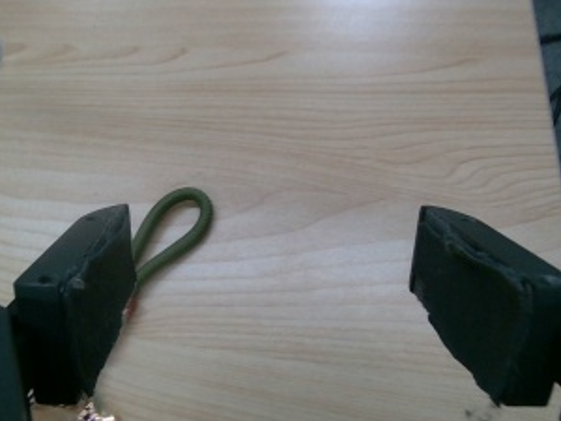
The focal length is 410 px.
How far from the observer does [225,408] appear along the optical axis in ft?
0.596

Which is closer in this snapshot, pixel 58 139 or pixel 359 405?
pixel 359 405

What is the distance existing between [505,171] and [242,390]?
0.570ft

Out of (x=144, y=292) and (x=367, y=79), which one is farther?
(x=367, y=79)

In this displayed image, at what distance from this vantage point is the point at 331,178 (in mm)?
224

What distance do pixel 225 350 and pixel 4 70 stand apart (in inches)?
9.42

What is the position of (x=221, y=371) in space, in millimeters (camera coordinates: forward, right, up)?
(188, -28, -75)

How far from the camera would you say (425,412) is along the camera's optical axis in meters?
0.182

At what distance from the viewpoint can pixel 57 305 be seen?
0.062m

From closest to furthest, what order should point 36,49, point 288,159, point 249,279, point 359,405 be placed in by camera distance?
point 359,405
point 249,279
point 288,159
point 36,49

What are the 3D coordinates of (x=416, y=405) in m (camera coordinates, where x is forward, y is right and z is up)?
(0.183, 0.058, -0.084)

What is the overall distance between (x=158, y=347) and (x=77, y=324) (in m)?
0.136

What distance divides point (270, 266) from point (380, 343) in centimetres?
6.2

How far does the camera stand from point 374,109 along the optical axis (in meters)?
0.240

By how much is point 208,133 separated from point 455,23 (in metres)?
0.169

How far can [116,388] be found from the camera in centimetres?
18.5

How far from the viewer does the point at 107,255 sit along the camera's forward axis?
0.258 ft

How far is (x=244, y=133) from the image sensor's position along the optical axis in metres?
0.235

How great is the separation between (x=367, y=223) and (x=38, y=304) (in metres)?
0.173

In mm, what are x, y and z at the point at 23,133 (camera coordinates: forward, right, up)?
(239, -161, 48)

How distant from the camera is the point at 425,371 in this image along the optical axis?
18.8 cm

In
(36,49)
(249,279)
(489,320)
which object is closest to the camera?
(489,320)
